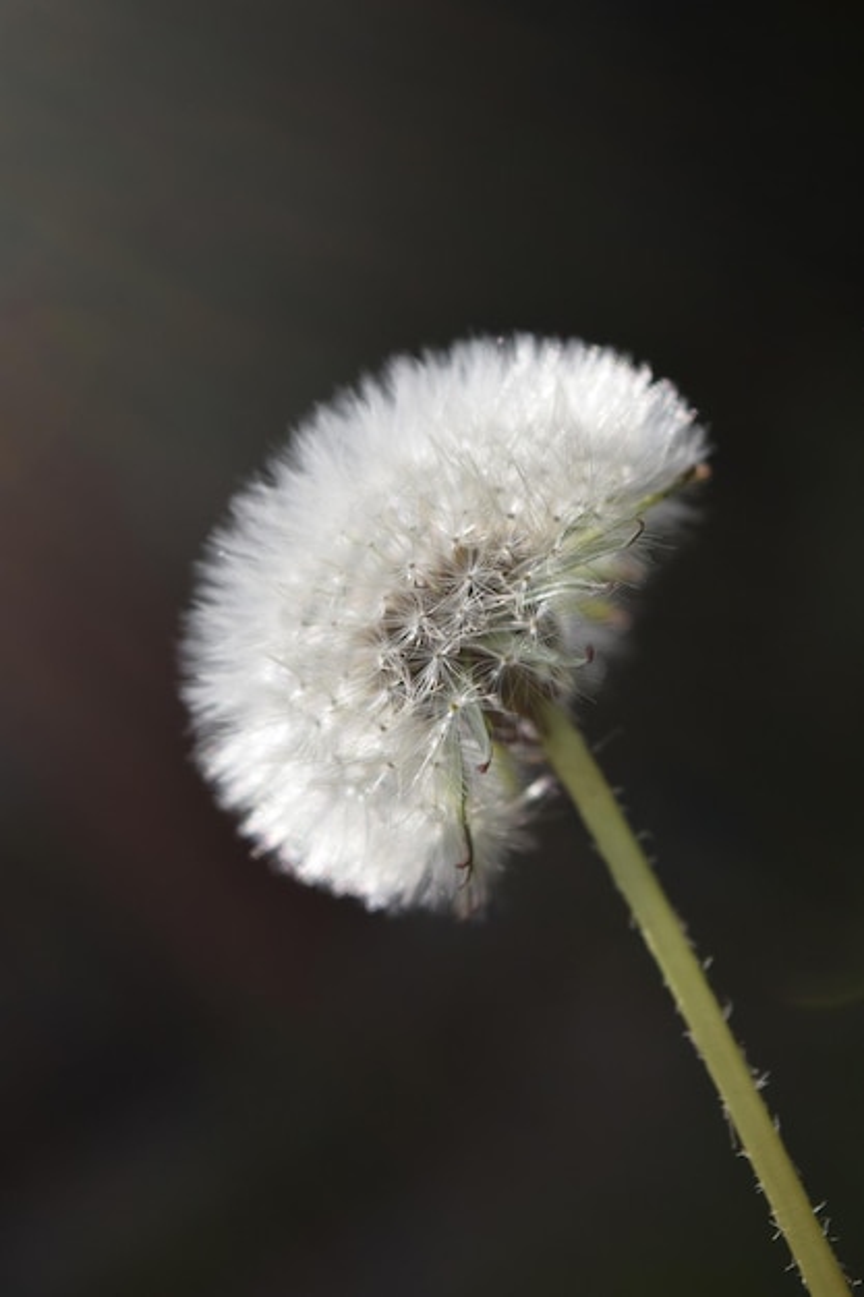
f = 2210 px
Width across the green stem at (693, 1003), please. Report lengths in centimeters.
A grasp on the green stem at (693, 1003) requires a jaw opening of about 0.2cm.
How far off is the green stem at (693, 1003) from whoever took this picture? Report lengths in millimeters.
From where the picture was taken, the green stem at (693, 1003) is about 128mm away.
